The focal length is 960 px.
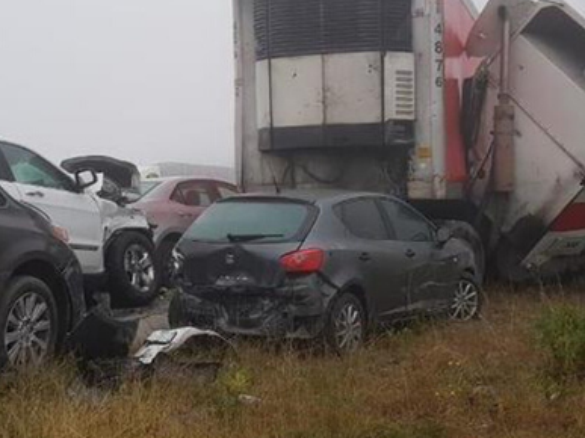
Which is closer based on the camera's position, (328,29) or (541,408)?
(541,408)

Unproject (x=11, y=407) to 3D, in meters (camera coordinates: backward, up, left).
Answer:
(-4.99, -0.98, 1.47)

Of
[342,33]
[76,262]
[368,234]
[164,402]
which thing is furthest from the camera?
[342,33]

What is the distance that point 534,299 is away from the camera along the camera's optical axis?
37.3ft

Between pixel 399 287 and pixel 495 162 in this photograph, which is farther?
pixel 495 162

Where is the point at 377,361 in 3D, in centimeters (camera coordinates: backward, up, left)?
(-725, -107, -63)

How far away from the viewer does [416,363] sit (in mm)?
7010

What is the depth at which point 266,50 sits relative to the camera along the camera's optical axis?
10.9 m

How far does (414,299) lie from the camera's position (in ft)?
28.9

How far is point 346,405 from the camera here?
5.65 meters

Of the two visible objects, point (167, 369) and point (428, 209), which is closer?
point (167, 369)

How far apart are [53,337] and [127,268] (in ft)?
12.3

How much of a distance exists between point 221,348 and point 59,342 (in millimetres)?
1366

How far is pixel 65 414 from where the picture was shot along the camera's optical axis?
15.3 feet

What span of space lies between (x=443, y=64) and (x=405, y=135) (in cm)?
90

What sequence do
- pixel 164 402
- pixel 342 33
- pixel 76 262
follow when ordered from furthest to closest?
pixel 342 33 > pixel 76 262 > pixel 164 402

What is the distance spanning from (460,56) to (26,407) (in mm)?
7750

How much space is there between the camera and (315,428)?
5127 mm

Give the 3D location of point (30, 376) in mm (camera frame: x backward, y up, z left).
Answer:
(-5681, -939, 1554)

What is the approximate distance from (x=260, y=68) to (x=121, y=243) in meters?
2.64

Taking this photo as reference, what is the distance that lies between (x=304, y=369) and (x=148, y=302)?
4095 millimetres

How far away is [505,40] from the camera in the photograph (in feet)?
36.8

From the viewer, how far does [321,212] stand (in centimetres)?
795
